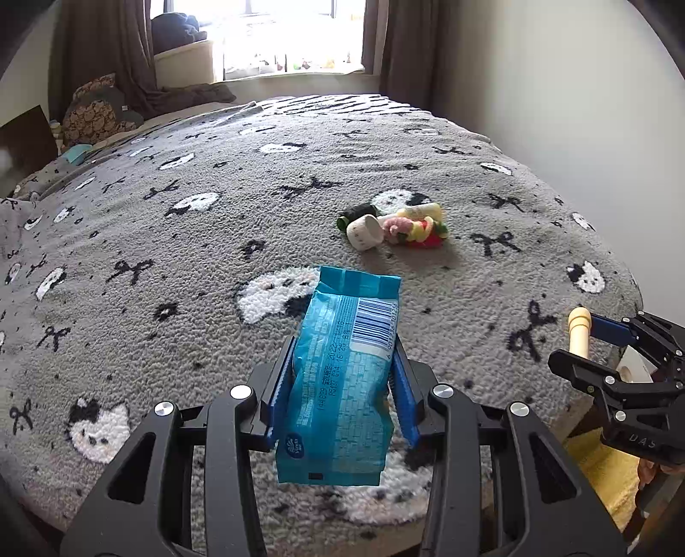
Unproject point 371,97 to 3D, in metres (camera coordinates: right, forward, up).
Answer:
(0.133, 1.064, 0.862)

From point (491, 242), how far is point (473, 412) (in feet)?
0.994

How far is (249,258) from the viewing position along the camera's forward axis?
0.275m

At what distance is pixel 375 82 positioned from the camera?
137.7cm

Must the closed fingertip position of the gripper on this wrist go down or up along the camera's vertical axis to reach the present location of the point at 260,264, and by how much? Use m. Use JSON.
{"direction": "up", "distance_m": 0.047}

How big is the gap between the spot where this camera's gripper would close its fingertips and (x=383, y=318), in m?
0.032

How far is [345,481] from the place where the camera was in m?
0.078

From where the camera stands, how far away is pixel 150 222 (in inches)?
12.91

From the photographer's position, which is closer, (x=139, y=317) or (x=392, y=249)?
(x=139, y=317)

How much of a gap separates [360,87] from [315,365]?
5.882ft

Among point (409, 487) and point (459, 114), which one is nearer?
point (409, 487)

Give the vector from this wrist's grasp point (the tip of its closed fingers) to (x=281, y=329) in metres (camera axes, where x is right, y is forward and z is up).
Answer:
(-0.052, 0.085, -0.010)

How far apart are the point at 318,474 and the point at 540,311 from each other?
0.273 meters

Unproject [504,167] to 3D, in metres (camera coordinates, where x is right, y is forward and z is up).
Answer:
(0.390, 0.517, 0.263)

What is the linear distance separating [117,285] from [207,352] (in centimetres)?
18.0

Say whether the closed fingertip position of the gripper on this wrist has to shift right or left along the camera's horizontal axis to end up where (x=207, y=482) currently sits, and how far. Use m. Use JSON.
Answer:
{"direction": "left", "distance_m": 0.030}

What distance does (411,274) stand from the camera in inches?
10.52

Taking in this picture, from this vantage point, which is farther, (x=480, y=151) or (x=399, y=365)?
(x=480, y=151)

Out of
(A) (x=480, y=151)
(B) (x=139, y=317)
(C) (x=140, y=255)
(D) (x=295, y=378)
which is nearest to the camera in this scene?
(D) (x=295, y=378)

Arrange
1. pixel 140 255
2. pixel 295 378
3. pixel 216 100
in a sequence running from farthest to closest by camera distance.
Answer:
pixel 216 100 > pixel 140 255 > pixel 295 378

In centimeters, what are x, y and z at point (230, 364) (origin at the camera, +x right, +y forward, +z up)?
(-9.0, 18.8, -7.0)

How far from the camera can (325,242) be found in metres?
0.296

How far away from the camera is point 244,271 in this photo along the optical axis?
0.857 feet

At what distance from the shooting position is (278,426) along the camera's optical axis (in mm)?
74

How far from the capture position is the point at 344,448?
0.260ft

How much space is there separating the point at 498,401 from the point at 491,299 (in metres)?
0.110

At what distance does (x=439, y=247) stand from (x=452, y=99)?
1.765m
